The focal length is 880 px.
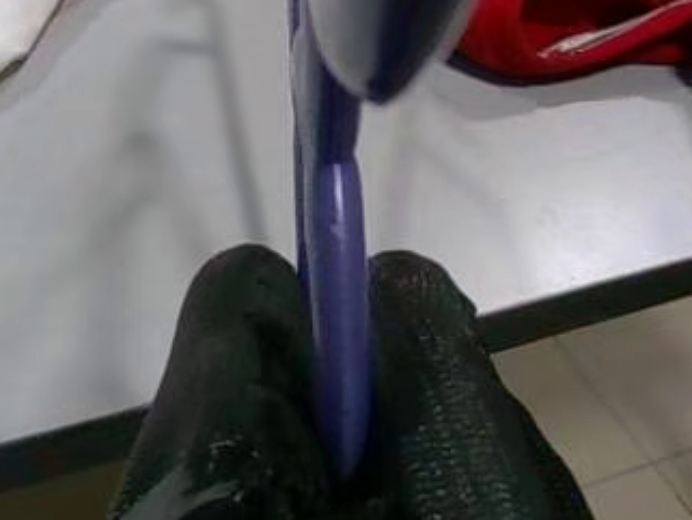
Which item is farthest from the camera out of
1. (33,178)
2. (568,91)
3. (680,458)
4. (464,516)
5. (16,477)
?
(680,458)

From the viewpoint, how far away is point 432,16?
2.44 inches

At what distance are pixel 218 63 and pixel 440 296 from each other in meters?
0.19

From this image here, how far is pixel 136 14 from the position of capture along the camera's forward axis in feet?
0.88

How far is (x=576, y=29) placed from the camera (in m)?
0.28

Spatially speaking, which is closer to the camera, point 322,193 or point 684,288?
point 322,193

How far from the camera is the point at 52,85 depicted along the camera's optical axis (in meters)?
0.24

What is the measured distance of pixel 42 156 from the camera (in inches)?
8.58

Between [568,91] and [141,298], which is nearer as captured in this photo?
[141,298]

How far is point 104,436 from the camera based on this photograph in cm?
17.3

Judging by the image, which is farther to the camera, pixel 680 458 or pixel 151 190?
pixel 680 458

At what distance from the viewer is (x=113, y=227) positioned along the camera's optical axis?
8.00 inches

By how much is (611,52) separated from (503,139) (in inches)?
2.20

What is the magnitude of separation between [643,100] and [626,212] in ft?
0.17

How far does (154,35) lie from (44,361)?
0.402 ft

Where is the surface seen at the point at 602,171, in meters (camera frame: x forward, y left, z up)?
(0.236, -0.067, 0.024)

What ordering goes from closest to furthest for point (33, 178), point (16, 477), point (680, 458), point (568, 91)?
point (16, 477) < point (33, 178) < point (568, 91) < point (680, 458)

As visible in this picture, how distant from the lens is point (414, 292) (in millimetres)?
81

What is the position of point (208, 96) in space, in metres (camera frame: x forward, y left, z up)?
(0.241, 0.039, 0.047)

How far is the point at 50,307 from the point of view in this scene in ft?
0.61

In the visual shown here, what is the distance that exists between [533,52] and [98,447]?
168 mm

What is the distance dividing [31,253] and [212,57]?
90 millimetres

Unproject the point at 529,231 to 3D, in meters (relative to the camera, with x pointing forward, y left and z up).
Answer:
(0.217, -0.044, 0.007)
